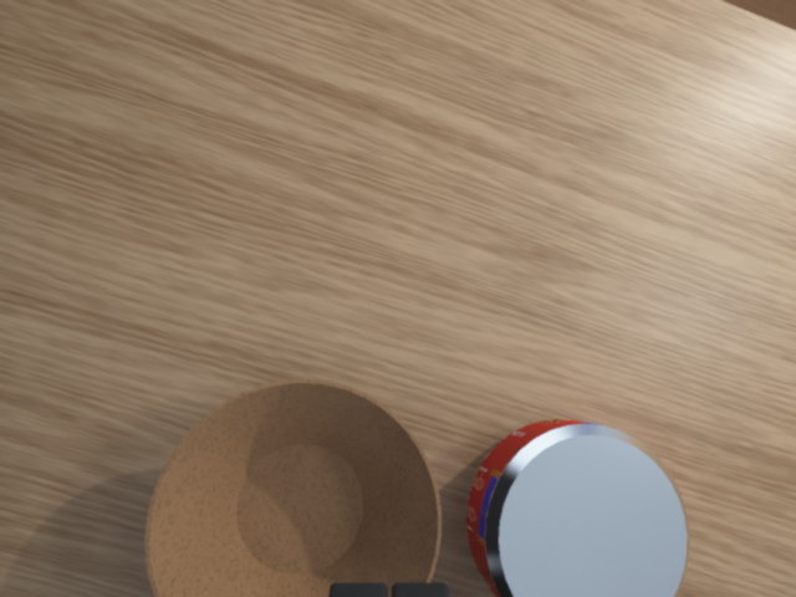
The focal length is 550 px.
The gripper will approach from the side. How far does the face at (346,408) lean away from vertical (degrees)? 40°
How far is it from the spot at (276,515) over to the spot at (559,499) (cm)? 11.2 cm
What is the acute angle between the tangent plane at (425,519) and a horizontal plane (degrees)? 50°
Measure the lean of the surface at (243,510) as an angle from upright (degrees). 88°
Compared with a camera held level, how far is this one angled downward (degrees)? 78°
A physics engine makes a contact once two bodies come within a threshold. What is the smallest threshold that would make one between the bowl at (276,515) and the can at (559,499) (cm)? 1.8 cm
